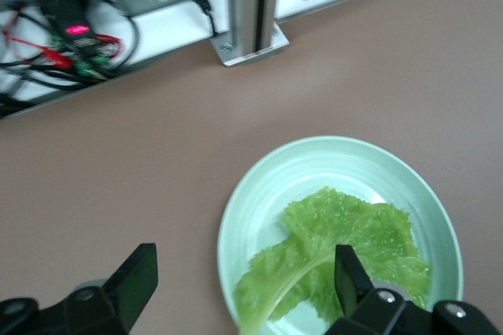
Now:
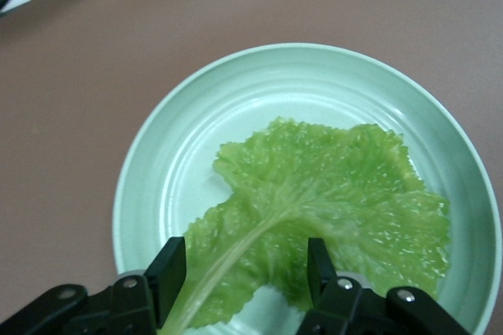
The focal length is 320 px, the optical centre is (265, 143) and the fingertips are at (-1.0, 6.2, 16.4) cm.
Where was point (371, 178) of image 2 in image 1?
[383, 240]
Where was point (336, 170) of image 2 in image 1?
[362, 233]
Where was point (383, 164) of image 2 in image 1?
[392, 231]
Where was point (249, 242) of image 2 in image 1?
[303, 274]
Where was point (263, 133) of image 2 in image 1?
[314, 196]
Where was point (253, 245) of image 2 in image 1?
[304, 275]
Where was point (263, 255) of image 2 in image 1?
[308, 282]
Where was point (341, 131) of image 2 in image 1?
[367, 204]
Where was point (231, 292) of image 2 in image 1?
[283, 302]
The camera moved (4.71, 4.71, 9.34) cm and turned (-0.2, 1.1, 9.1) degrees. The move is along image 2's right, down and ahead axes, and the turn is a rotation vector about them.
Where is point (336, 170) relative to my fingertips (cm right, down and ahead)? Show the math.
In image 1: (362, 233)
Lens distortion: small
Corrected for the turn = (362, 233) rotated by (0.2, -1.1, -9.1) degrees = (368, 215)
Parallax in y = 215 − 170 = 45 px
Pixels from centre = 215 − 143 = 72 px
Depth = (focal length × move down − pixels from centre × move ahead) ÷ parallax = (320 × 4.71 − 72 × 9.34) ÷ 45 = (1507.2 − 672.48) ÷ 45 = 834.72 ÷ 45 = 18.5 cm
Right of the camera = (x − centre x) × depth ÷ focal length = (336 − 265) × 18.5 ÷ 320 = 4.1 cm
Down from the camera = (y − centre y) × depth ÷ focal length = (170 − 143) × 18.5 ÷ 320 = 1.6 cm
From the fingertips = (right, down, depth) − fingertips = (4.1, 1.6, 18.5) − (-1.0, 6.2, 16.4) = (5.1, -4.6, 2.1) cm
Between the fingers? no
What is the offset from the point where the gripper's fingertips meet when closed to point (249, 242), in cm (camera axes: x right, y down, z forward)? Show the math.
In image 1: (303, 274)
Lens distortion: small
Corrected for the turn = (303, 274) rotated by (0.2, -1.1, -9.1) degrees = (317, 265)
Parallax in x = 317 − 249 = 68 px
Pixels from centre = 317 − 265 = 52 px
Depth = (focal length × move right − pixels from centre × move ahead) ÷ parallax = (320 × 4.71 − 52 × 9.34) ÷ 68 = (1507.2 − 485.68) ÷ 68 = 1021.52 ÷ 68 = 15.0 cm
Right of the camera = (x − centre x) × depth ÷ focal length = (249 − 265) × 15.0 ÷ 320 = -0.8 cm
Down from the camera = (y − centre y) × depth ÷ focal length = (242 − 143) × 15.0 ÷ 320 = 4.6 cm
From the fingertips = (right, down, depth) − fingertips = (-0.8, 4.6, 15.0) − (-1.0, 6.2, 16.4) = (0.2, -1.6, -1.4) cm
Between the fingers? maybe
